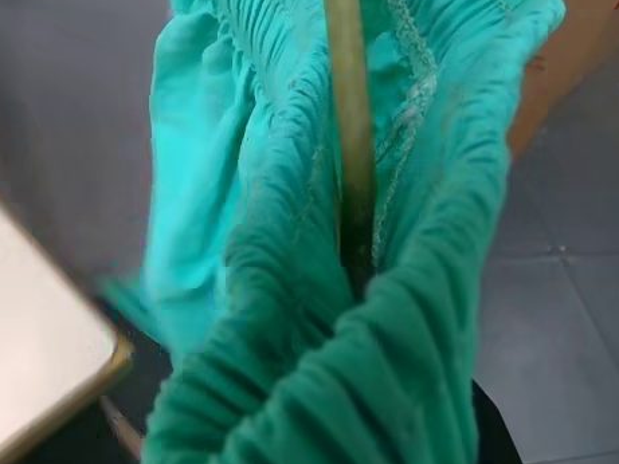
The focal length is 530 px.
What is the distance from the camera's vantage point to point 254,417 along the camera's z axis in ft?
0.190

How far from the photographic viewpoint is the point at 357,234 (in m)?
0.079

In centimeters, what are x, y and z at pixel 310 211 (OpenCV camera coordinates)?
(0.0, -0.3, 7.1)

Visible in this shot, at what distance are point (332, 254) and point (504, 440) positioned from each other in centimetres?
3.5

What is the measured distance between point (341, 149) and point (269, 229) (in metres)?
0.019

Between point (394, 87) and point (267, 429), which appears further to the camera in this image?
point (394, 87)

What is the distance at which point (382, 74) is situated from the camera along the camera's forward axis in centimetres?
11.9

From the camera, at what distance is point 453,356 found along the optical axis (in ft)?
0.201

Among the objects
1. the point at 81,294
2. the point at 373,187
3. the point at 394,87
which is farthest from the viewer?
the point at 81,294

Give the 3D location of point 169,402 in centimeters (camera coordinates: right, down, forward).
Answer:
(-1.6, 2.0, 6.1)

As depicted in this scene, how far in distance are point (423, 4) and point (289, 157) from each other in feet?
0.172

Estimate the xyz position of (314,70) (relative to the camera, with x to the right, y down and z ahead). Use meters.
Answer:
(0.001, -0.024, 0.081)

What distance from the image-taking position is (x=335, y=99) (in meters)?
0.078

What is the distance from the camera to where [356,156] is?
0.256 ft

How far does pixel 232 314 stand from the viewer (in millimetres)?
64

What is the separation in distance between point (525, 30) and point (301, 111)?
0.131ft

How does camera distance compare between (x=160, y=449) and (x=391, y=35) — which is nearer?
(x=160, y=449)

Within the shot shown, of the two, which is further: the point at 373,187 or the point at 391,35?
the point at 391,35

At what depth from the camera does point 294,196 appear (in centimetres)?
7.0

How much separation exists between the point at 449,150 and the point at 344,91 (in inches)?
0.73

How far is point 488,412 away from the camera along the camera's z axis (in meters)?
0.074

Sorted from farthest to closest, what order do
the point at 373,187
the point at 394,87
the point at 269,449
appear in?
the point at 394,87, the point at 373,187, the point at 269,449
